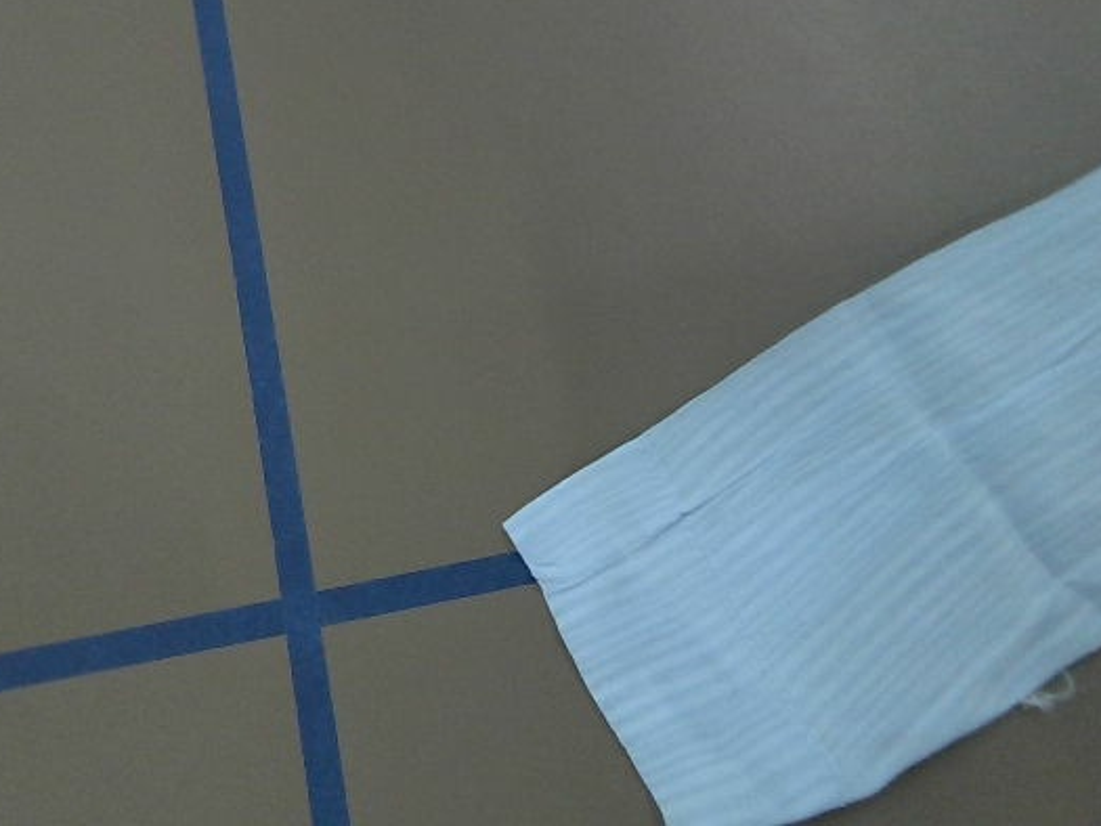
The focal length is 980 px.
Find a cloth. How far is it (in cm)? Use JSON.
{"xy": [837, 562], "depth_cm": 28.6}
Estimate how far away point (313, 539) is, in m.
0.283
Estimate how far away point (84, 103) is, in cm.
32.1
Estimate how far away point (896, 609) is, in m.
0.283
